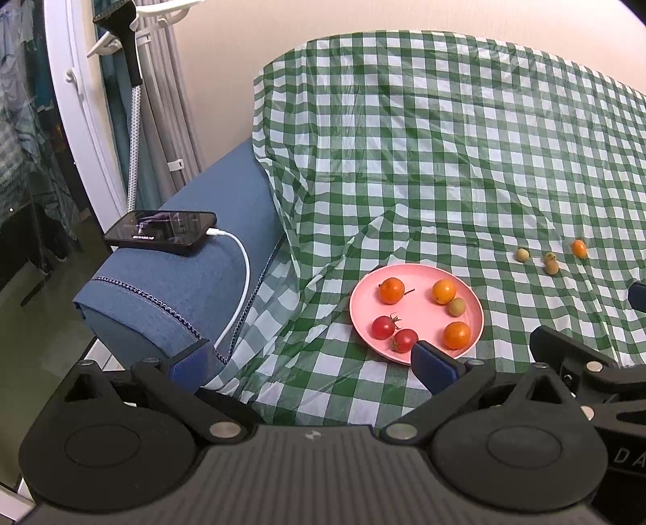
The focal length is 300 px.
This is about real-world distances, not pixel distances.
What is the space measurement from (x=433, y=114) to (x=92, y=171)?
43.29 inches

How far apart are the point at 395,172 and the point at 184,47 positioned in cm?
88.8

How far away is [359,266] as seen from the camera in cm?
53.4

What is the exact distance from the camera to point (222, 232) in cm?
34.6

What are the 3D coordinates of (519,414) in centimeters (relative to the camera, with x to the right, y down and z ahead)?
(5.1, 3.6, 5.6)

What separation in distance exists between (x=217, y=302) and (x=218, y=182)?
0.251 meters

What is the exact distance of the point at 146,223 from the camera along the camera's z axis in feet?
1.193

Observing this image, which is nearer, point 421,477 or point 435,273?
point 421,477

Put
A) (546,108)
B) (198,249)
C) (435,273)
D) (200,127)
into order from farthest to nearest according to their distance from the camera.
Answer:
(200,127) → (546,108) → (435,273) → (198,249)

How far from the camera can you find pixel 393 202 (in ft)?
2.154

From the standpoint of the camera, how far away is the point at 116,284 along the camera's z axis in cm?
28.5

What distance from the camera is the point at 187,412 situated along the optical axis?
0.064 m

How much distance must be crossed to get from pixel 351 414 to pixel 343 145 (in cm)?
58.0

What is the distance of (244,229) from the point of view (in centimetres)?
42.9

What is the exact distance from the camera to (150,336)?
0.851ft

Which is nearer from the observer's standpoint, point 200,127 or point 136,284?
point 136,284

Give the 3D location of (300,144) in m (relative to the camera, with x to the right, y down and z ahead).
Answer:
(-0.033, -0.287, 0.651)

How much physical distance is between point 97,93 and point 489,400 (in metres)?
1.134

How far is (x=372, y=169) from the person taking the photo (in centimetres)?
67.0

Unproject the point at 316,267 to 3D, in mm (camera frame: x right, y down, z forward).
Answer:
(3, -3, 532)

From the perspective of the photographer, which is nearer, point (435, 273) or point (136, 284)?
point (136, 284)

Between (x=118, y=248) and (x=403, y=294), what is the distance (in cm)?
41.8

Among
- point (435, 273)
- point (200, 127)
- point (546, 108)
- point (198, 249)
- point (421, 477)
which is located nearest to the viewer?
point (421, 477)
